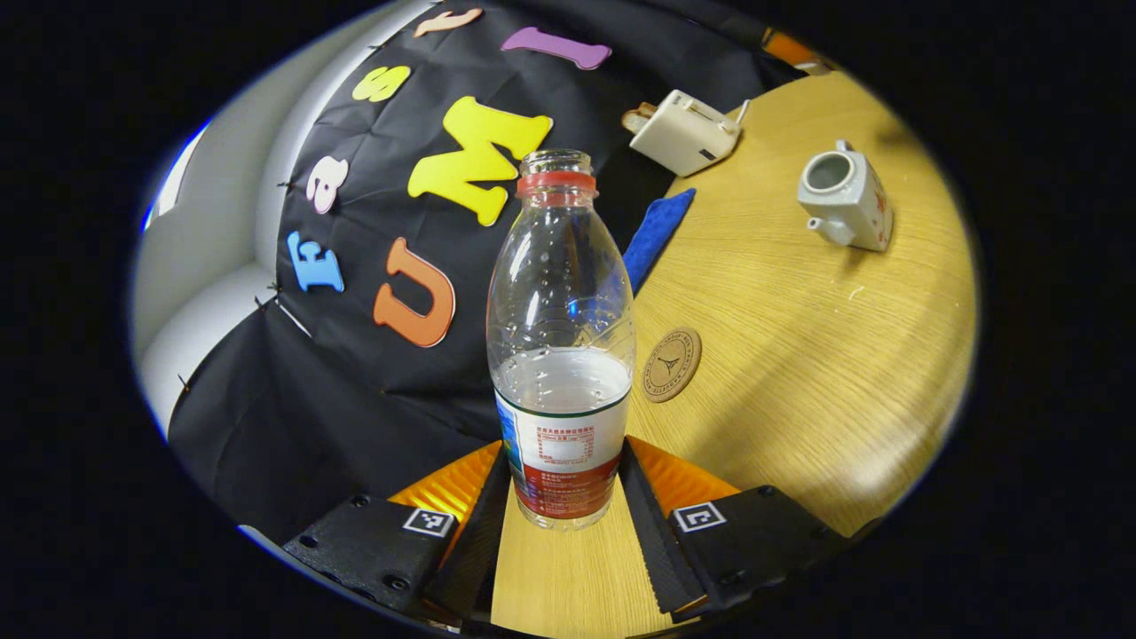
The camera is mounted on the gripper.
Query: the depth at the blue cloth? A rough figure will do.
Result: approx. 48 cm
Query: the depth at the bottle? A rough figure will do.
Result: approx. 10 cm
Query: the depth at the round coaster? A rough figure will do.
Result: approx. 28 cm
Query: How wide is the bottle, for grasping purposes? A rough figure will do.
Result: approx. 6 cm
Query: How far would I have to move to get from the blue cloth located at (668, 207) to the round coaster located at (668, 371) in a straight line? A rough figure will do.
Result: approx. 38 cm
